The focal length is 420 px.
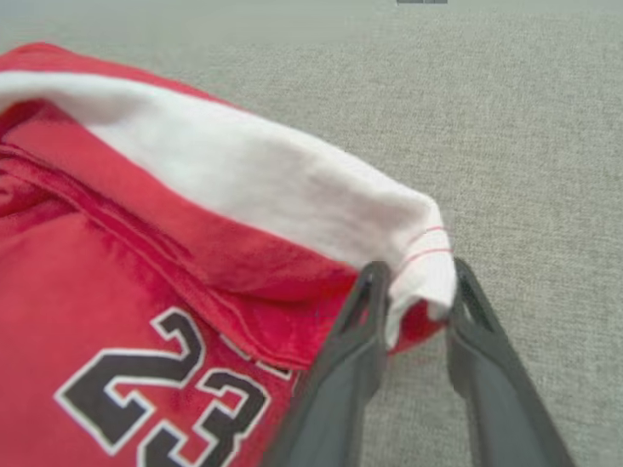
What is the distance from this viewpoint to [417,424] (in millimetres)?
111

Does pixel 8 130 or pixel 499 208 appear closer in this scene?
pixel 8 130

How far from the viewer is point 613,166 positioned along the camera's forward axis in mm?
145

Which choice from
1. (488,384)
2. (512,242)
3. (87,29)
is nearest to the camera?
(488,384)

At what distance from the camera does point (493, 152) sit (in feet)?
0.542

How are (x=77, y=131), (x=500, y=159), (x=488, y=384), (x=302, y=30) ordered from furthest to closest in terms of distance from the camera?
(x=302, y=30), (x=500, y=159), (x=77, y=131), (x=488, y=384)

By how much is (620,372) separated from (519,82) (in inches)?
5.82

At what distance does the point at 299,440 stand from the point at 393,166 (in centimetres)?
13.1

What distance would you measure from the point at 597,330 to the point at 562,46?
0.575ft

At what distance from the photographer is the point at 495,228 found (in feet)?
0.463

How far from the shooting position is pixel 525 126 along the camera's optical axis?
17.0 centimetres

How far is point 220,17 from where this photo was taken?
0.333 metres

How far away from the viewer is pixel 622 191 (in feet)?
0.448

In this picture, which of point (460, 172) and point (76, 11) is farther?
point (76, 11)

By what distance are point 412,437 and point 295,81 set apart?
0.627 ft

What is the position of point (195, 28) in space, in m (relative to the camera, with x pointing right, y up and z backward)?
(-0.082, 0.148, -0.325)

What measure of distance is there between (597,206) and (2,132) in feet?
0.593

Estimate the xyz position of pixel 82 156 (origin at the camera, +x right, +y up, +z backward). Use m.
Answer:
(-0.053, 0.018, -0.111)

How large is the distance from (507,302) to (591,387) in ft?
0.109

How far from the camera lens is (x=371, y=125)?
195mm

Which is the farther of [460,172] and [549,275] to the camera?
[460,172]

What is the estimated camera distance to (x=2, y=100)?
116 mm

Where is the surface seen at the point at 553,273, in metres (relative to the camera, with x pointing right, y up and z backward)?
(0.078, -0.013, -0.125)
